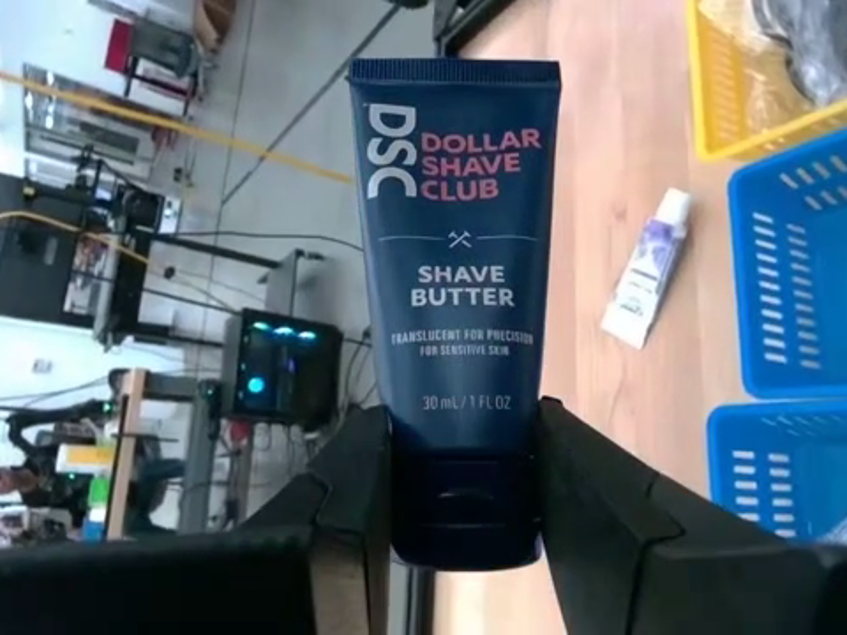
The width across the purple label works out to 3 cm.
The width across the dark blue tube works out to 3 cm.
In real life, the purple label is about 10 cm long.
